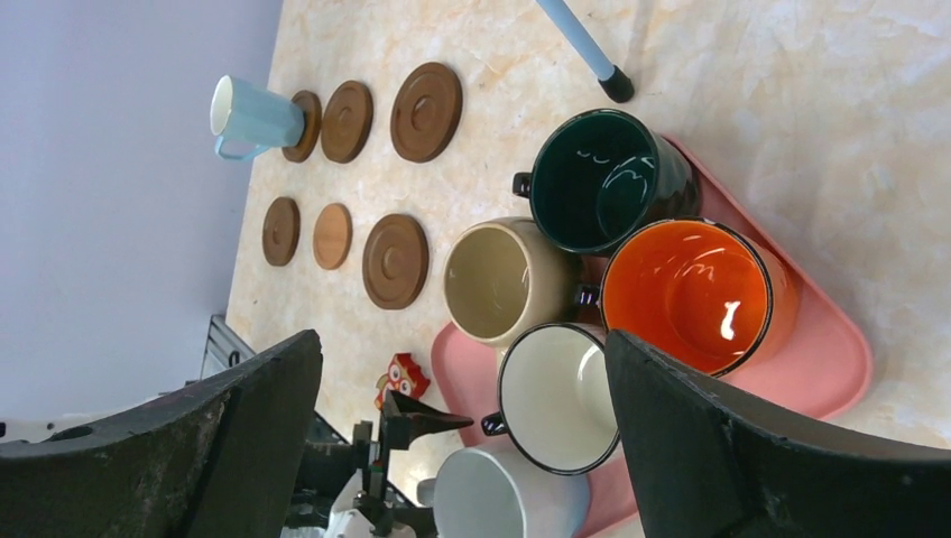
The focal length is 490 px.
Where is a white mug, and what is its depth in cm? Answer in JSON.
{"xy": [500, 499], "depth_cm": 34.9}
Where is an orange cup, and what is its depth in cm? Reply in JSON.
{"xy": [698, 288], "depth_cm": 31.6}
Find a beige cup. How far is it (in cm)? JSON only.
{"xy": [509, 279], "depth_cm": 38.3}
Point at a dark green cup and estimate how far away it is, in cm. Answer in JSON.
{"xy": [609, 182], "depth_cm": 36.9}
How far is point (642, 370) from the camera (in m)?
0.12
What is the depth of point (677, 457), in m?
0.10
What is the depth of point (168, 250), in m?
0.86
